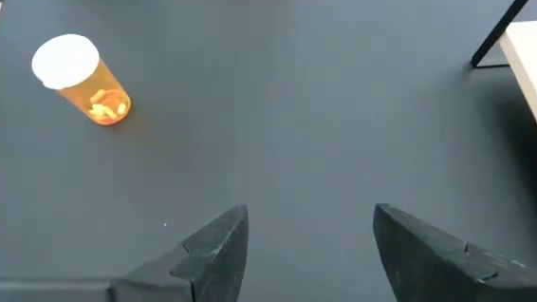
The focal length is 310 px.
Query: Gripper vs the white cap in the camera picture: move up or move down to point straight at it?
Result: Up, in the image.
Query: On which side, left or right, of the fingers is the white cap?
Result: Going by the photo, left.
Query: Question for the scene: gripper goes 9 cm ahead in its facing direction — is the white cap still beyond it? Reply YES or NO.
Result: YES.
